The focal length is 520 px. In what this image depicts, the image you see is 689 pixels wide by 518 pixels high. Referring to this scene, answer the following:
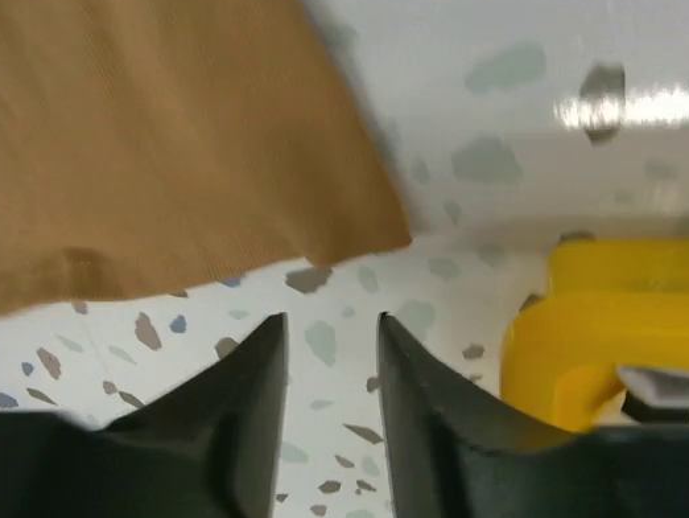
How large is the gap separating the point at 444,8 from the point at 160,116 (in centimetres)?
9.5

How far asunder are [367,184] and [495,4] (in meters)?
0.06

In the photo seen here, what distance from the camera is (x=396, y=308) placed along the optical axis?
0.618 ft

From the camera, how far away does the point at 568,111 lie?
5.53 inches

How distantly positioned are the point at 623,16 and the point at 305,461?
0.22 metres

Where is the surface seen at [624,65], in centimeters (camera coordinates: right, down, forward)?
(7.1, -4.9, 13.2)

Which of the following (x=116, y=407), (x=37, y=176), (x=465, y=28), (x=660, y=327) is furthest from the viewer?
(x=116, y=407)

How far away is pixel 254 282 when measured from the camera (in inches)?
7.81

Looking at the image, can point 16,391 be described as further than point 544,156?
Yes

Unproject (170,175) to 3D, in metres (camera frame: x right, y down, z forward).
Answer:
(-0.061, -0.029, 0.180)

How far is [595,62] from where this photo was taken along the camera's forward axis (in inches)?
5.23

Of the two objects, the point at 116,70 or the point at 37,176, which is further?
the point at 37,176

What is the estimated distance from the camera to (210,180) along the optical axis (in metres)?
0.18

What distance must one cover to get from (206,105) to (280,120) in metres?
0.02

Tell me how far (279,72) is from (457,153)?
0.189 feet

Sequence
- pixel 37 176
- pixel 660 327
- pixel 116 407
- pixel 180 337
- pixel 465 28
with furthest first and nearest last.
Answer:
pixel 116 407
pixel 180 337
pixel 37 176
pixel 465 28
pixel 660 327

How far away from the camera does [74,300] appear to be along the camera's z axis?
22.8 centimetres

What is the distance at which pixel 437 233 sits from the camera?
0.554 ft

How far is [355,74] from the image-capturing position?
5.87 inches

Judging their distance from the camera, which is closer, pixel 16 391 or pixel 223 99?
pixel 223 99

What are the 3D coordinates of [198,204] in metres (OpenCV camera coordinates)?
(-0.052, -0.019, 0.184)

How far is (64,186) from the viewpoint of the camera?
196mm

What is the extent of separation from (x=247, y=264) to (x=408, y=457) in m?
0.11
